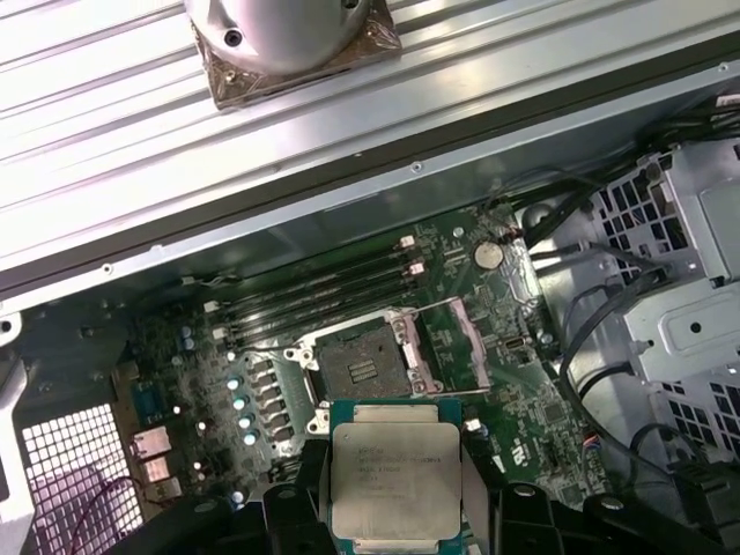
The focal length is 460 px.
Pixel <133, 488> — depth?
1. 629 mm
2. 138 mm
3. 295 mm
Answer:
3
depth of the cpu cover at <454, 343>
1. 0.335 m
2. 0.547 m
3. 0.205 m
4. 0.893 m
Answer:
1
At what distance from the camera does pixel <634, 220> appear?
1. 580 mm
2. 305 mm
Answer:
2
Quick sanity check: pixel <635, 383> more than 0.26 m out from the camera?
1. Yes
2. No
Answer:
1
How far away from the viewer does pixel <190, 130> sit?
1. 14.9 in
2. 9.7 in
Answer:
1
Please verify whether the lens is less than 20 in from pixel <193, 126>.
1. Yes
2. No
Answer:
1
